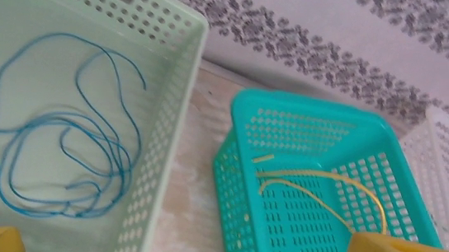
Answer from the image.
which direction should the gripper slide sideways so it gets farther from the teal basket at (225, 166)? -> left
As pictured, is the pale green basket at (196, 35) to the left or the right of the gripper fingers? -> right
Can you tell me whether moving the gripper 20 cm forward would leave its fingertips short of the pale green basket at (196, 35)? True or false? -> true
